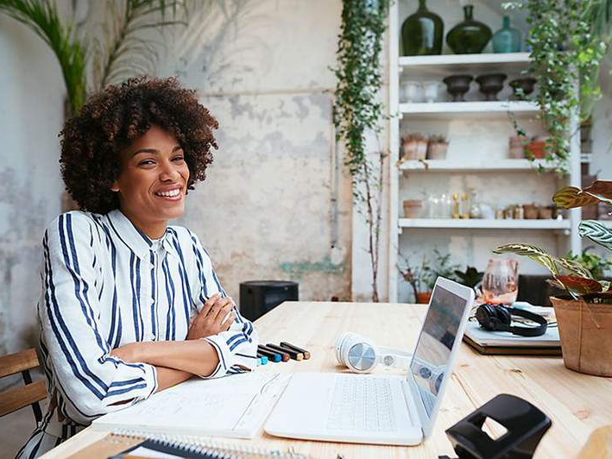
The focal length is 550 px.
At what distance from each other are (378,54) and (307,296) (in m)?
1.95

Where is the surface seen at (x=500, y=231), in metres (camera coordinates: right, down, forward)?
(1.53, 0.02, 4.30)

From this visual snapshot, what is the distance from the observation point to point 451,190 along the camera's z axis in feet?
14.4

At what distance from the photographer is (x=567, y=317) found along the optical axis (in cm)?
114

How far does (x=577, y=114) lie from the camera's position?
386 centimetres

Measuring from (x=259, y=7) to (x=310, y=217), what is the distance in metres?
1.78

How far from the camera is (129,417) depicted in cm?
89

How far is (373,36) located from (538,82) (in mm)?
1237

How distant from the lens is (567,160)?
12.7 ft

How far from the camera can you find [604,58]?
157 inches

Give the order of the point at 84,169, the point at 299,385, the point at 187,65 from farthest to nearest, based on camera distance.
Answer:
the point at 187,65
the point at 84,169
the point at 299,385

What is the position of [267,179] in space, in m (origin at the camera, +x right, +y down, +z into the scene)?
(-0.32, -0.41, 4.45)

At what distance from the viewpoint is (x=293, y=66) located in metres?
4.42

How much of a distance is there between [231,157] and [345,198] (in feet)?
3.27

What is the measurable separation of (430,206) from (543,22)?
1.49 meters

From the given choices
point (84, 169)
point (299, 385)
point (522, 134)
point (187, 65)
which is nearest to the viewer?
point (299, 385)

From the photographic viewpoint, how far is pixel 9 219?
3.73 m

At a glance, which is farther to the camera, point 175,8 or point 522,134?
point 175,8

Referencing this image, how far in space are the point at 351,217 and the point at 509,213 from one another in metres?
1.19

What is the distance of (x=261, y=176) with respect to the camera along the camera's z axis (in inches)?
175

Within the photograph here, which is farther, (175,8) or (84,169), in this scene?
(175,8)

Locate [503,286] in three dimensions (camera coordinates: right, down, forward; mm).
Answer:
(622, 180, 1719)

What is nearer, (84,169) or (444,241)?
(84,169)
